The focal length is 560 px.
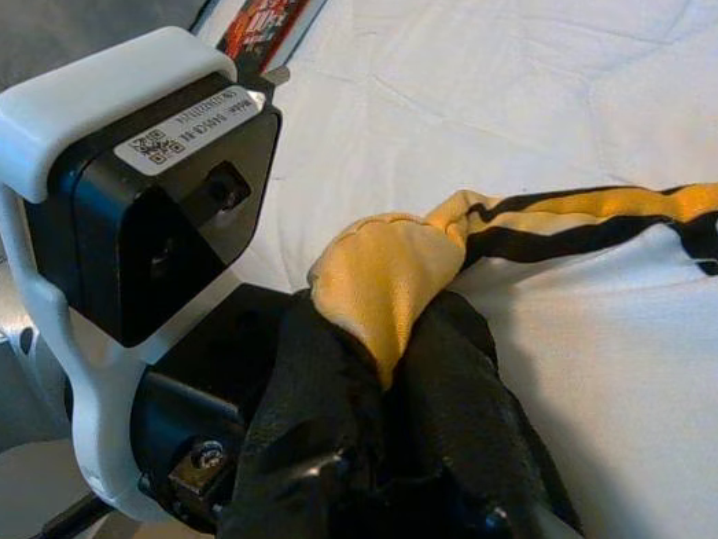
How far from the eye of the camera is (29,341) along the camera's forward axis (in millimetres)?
154

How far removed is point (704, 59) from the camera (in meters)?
0.234

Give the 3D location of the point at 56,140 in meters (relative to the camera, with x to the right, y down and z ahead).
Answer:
(-0.045, -0.019, 0.081)

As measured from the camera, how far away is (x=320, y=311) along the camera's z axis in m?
0.080

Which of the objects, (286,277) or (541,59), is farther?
(286,277)

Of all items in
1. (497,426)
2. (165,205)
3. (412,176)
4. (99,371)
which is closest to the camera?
(497,426)

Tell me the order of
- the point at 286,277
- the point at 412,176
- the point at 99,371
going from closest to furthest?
the point at 99,371, the point at 412,176, the point at 286,277

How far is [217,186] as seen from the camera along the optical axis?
0.102 meters

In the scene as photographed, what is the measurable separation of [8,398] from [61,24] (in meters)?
0.675

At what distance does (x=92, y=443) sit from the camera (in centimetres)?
12.0

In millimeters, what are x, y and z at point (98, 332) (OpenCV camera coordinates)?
(-51, 12, 108)

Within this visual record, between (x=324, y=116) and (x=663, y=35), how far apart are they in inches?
8.94

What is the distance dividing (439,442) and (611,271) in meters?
0.057

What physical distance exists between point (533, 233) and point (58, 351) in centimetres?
9.8

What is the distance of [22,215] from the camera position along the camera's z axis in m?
0.090

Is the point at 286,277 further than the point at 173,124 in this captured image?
Yes

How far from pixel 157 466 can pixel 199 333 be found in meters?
0.031

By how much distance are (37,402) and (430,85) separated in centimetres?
27.3

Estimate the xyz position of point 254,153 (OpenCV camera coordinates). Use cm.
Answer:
(-2.1, -2.3, 11.0)

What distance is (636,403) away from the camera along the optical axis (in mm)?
94

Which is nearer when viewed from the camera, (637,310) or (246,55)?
(637,310)

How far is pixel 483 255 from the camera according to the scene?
0.386 ft

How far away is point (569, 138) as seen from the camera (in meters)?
0.259
